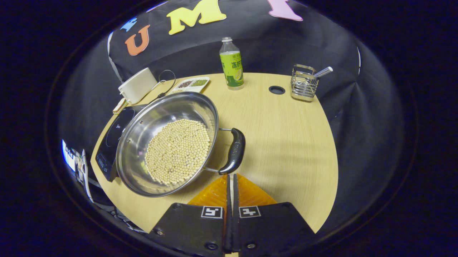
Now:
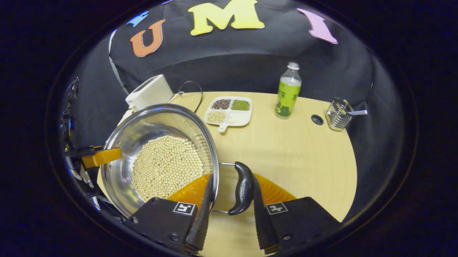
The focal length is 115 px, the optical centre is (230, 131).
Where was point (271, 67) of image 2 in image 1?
hidden
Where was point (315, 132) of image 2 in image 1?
[268, 99]
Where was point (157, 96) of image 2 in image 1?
[142, 84]
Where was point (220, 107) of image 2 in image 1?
[183, 86]
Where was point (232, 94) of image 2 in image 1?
[198, 76]
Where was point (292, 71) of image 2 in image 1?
[226, 43]
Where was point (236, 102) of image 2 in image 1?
[197, 81]
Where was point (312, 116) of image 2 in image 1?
[272, 87]
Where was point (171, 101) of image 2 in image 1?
[155, 88]
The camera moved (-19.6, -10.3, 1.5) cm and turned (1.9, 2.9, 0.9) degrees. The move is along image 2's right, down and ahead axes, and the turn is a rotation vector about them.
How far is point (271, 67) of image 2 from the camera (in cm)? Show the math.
Match in image 1: hidden, so can't triangulate
Depth ≈ 46.1 cm
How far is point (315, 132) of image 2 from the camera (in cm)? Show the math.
Match in image 1: (268, 99)
Lens distortion: too large to triangulate
Depth ≈ 31.6 cm
